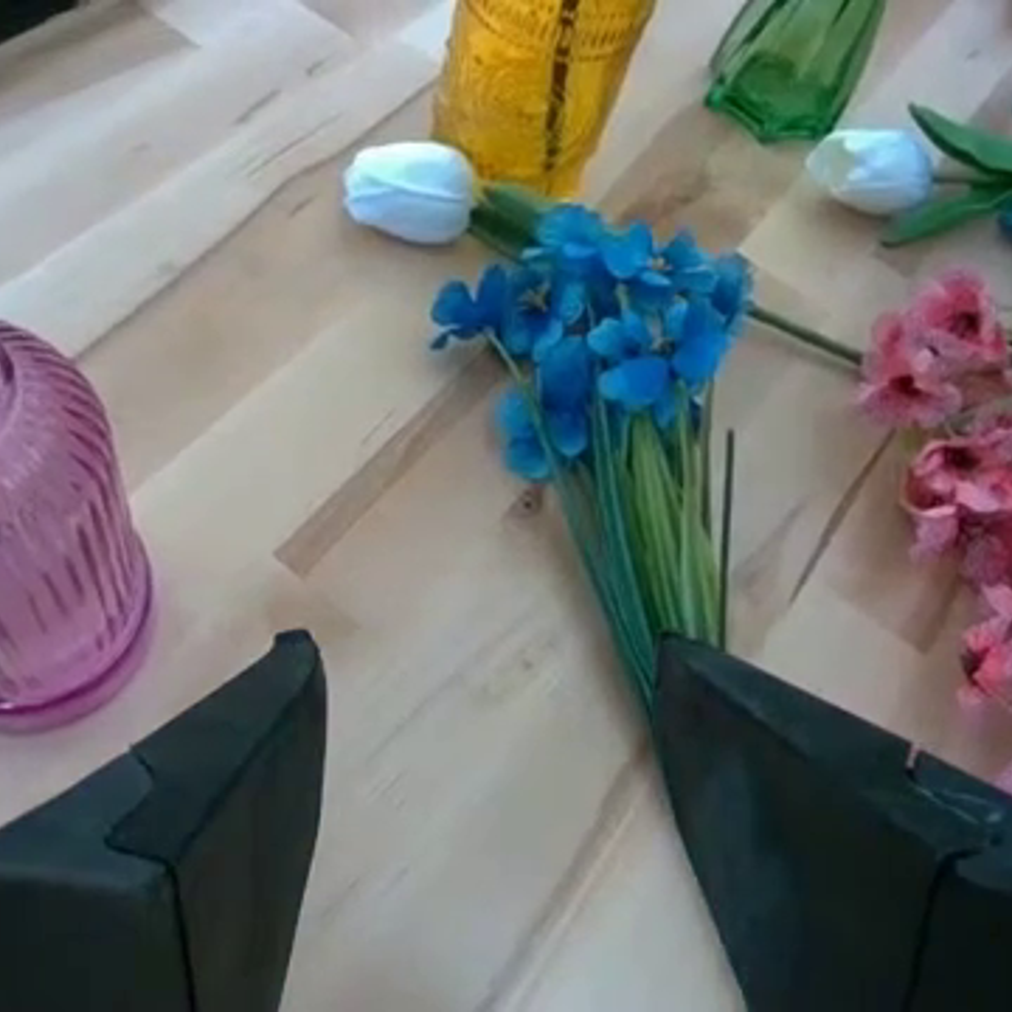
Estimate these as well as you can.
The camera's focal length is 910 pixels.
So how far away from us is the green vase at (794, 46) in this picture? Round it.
The green vase at (794, 46) sits about 37 cm away.
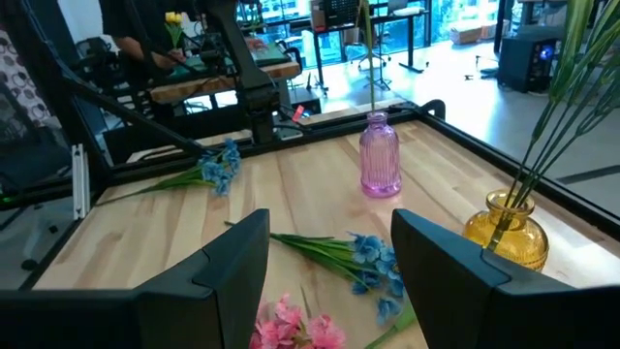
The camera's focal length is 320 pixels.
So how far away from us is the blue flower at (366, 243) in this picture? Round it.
The blue flower at (366, 243) sits about 35 cm away.
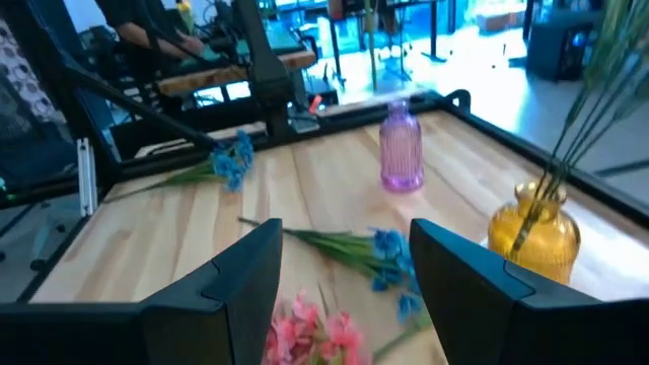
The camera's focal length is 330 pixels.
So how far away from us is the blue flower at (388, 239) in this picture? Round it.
The blue flower at (388, 239) sits about 35 cm away.
